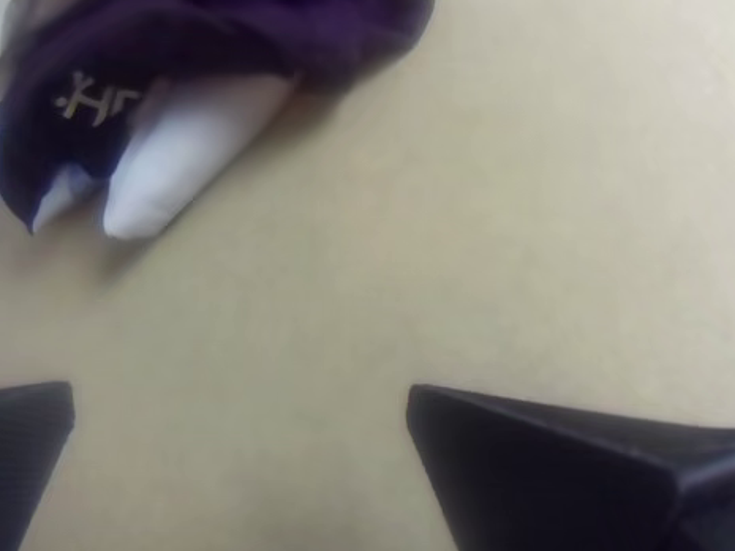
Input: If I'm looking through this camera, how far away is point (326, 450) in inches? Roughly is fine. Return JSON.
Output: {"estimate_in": 5}
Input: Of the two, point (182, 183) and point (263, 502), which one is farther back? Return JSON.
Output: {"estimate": "point (182, 183)"}
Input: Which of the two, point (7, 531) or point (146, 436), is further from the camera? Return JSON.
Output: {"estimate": "point (146, 436)"}
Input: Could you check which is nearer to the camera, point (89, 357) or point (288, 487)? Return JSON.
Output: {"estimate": "point (288, 487)"}
